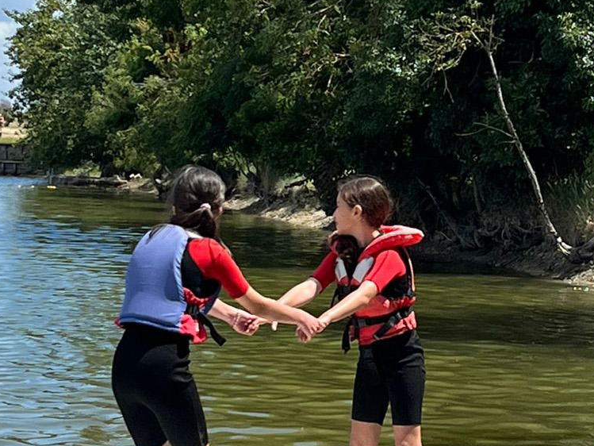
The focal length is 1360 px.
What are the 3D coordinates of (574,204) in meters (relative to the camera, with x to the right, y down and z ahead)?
(5.69, -0.38, 27.77)

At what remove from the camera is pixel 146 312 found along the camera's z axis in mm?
6695

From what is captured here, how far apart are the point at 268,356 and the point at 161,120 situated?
111ft

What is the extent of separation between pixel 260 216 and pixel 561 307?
30310mm

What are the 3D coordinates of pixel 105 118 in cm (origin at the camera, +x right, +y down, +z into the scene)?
(-888, -483, 6345)

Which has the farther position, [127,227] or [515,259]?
[127,227]

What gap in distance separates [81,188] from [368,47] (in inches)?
1976

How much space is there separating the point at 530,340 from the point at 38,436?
8239 mm

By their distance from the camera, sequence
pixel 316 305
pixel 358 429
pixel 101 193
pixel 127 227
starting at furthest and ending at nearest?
pixel 101 193 > pixel 127 227 > pixel 316 305 > pixel 358 429

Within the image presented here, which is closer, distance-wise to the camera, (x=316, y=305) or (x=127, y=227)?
(x=316, y=305)

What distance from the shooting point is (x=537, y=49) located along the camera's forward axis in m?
28.4

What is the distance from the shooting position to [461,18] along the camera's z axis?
2732 centimetres

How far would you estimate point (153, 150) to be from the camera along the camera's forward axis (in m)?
53.1

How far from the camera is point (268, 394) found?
13219 mm

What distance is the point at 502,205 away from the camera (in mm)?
31018

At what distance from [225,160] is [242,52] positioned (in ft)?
35.4

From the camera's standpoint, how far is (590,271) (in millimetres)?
26014

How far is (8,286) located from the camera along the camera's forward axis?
2321 centimetres

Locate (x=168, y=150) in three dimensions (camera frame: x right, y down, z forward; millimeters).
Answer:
(-4528, -2551, 48052)

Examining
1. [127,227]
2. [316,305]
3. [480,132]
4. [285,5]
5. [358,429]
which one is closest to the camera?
[358,429]

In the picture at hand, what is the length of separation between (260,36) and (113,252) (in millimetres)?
7032

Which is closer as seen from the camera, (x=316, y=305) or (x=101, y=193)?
(x=316, y=305)

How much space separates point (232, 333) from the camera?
18.5m
